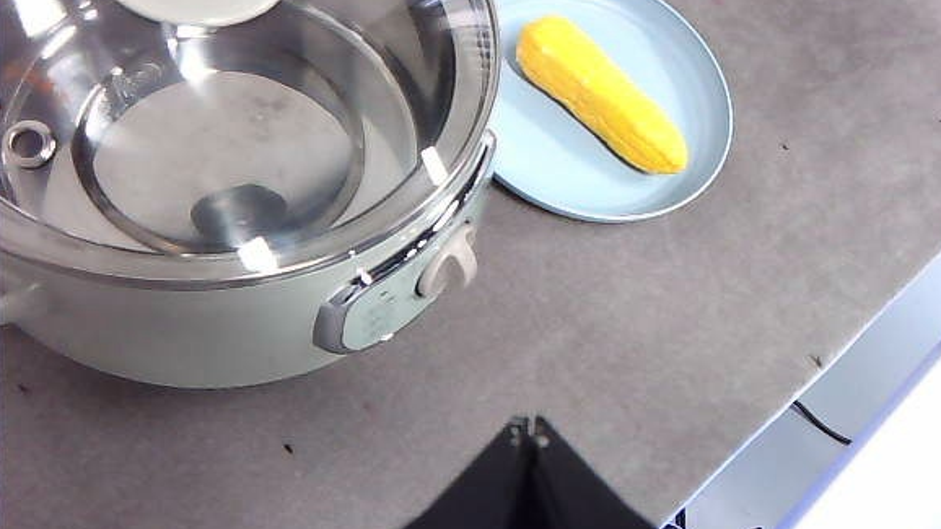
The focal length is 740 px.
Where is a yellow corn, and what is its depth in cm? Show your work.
Position in the image: (560, 59)
Edges: (527, 26), (672, 171)
Span in the image = sqrt((672 - 527)^2 + (171 - 26)^2) = 205 px
Real span ≈ 13.0 cm
Depth = focal length * real span / span in the image = 740 * 13.0 / 205 = 46.9 cm
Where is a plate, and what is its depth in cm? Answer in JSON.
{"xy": [551, 160], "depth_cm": 46.9}
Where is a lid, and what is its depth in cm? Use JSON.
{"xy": [225, 148], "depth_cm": 37.8}
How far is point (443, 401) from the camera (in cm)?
39.7
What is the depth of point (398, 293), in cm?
31.3
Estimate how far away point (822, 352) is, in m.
0.47
